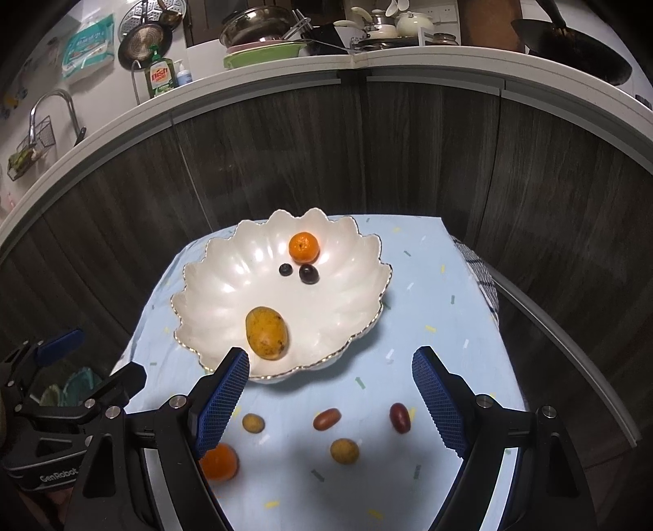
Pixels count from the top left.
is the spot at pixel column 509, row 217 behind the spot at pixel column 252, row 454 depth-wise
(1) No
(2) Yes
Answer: (2)
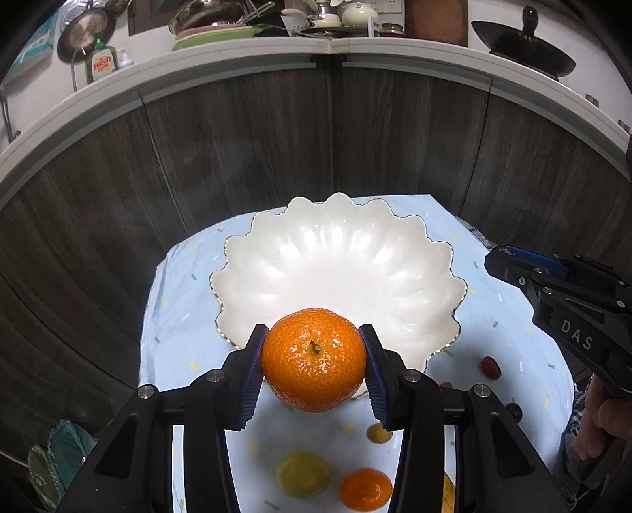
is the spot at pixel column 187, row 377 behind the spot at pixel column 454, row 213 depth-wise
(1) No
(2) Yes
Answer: (1)
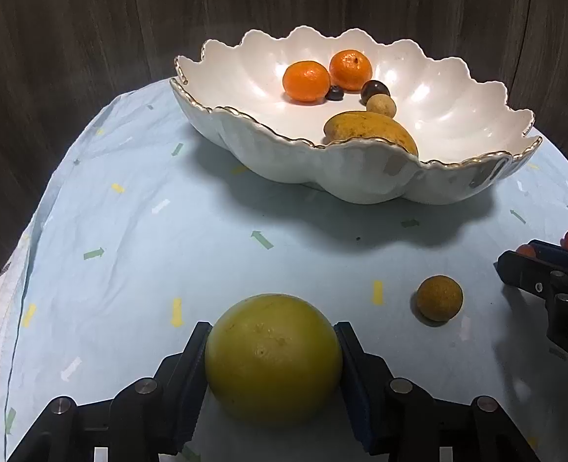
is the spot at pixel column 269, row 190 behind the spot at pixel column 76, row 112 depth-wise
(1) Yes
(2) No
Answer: (2)
